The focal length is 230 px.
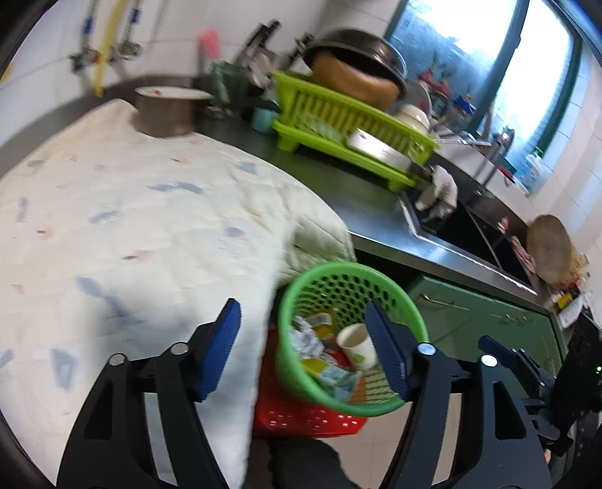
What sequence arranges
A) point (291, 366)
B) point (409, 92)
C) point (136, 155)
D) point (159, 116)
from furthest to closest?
point (409, 92) > point (159, 116) > point (136, 155) > point (291, 366)

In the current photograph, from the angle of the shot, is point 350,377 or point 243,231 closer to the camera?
point 243,231

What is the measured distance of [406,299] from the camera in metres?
0.404

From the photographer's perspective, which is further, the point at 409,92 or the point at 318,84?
the point at 409,92

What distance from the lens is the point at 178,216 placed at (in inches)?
10.67

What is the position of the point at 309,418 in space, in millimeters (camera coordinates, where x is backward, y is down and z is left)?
(-415, 394, -15)

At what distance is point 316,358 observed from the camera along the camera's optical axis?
37.4 cm

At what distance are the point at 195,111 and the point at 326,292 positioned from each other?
46.9 centimetres

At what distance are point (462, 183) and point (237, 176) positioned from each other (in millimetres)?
909

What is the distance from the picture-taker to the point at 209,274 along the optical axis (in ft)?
0.763

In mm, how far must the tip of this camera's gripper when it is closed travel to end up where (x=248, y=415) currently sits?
135

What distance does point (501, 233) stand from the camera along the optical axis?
0.814 metres

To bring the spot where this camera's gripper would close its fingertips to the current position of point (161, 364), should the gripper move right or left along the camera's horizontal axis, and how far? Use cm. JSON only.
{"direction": "left", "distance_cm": 4.9}

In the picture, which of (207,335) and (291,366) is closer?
(207,335)

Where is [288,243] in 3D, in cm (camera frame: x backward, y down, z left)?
(-34.7, 0.0, 2.1)

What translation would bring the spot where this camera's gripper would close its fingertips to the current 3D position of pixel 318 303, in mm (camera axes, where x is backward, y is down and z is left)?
(-335, 88, -31)

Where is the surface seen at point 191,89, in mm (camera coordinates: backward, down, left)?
(-454, -399, 290)

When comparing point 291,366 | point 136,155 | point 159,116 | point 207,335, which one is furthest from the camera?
point 159,116

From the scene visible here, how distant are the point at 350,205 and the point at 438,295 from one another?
31.4cm

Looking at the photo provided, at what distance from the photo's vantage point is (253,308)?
8.96 inches

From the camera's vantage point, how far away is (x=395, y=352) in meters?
0.076

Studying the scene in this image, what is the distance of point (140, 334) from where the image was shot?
161 mm

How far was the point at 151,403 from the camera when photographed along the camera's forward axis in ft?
0.411

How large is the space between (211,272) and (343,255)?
0.252 metres

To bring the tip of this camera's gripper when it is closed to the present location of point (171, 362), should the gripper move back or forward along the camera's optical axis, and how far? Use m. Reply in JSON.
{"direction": "back", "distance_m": 0.067}

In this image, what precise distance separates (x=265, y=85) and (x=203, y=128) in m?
0.228

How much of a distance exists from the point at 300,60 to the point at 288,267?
2.142 feet
